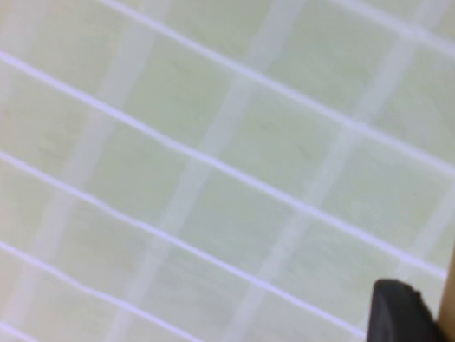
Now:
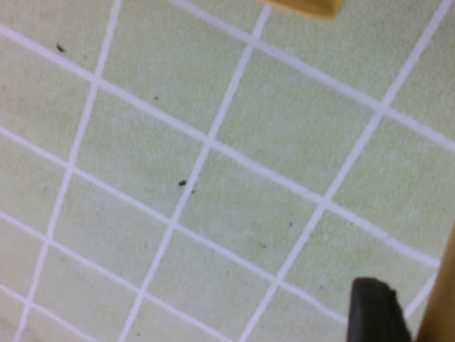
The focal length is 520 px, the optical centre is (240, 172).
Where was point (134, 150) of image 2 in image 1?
out of view
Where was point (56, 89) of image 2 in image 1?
out of view
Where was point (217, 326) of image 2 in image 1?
[17, 243]
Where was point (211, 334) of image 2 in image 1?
[12, 252]
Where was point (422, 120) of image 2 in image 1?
[166, 21]
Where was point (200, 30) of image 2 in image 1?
out of view
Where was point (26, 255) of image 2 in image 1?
out of view
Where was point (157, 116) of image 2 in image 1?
out of view
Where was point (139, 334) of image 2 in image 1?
out of view
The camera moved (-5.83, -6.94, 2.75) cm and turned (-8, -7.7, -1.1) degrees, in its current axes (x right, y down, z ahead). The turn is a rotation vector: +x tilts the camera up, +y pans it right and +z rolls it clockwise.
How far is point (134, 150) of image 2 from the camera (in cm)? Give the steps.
In image 1: out of view, so can't triangulate
Estimated depth ≈ 20.0 cm
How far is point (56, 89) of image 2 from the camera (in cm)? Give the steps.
In image 1: out of view, so can't triangulate
Estimated depth ≈ 19.8 cm
